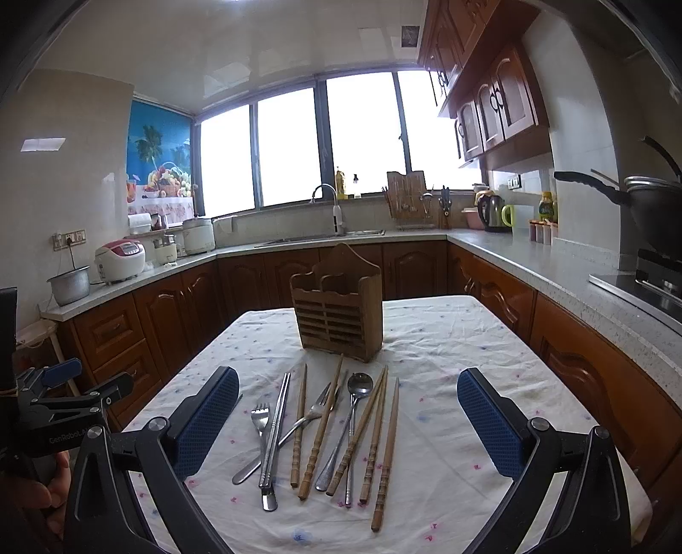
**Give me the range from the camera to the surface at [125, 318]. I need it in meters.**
0.871m

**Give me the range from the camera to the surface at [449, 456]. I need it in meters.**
0.216m

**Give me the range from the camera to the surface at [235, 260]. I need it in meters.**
1.568m

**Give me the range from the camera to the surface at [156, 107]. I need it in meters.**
1.409m

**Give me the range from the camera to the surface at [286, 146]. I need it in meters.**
2.034m

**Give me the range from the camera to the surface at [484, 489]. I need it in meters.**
0.165m

